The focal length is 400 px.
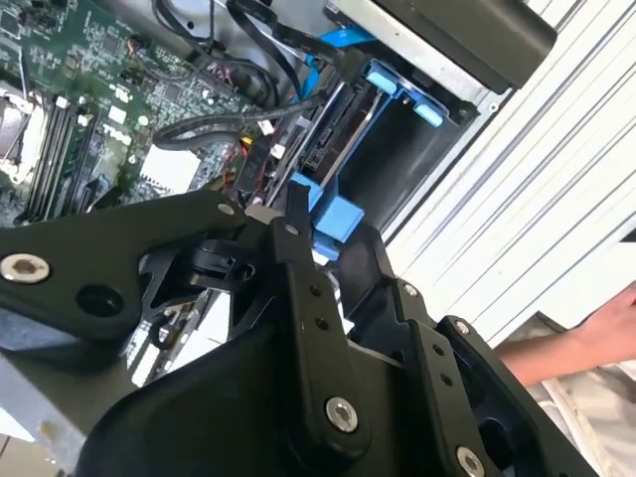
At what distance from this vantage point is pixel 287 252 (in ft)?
0.35

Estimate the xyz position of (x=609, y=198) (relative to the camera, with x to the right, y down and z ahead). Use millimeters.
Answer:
(290, -38, 385)

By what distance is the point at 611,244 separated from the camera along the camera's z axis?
413 mm

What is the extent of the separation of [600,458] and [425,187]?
0.61 metres

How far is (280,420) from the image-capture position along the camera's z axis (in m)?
0.07

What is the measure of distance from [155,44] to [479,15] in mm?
267

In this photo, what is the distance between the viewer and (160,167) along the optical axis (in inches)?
14.84

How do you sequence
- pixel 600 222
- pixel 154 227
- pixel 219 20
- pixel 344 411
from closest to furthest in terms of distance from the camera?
pixel 344 411
pixel 154 227
pixel 219 20
pixel 600 222

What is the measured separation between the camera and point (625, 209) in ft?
1.28

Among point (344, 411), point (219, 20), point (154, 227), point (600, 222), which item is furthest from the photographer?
point (600, 222)

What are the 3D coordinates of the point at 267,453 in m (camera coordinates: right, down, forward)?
(-0.008, 0.034, 0.062)

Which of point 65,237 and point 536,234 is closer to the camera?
point 65,237

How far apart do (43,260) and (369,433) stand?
6.2 centimetres

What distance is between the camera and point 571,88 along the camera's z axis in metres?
0.34

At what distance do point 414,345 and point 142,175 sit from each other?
1.171 ft

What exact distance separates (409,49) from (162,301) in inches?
6.34

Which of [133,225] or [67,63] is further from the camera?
[67,63]

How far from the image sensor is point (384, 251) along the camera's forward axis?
0.14 metres

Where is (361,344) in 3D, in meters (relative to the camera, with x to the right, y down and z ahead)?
(0.014, 0.034, 0.123)

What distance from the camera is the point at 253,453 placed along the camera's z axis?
0.200 ft

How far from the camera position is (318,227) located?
25.7 centimetres

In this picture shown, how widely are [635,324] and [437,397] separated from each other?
2.231 feet

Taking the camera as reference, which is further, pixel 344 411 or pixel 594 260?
pixel 594 260
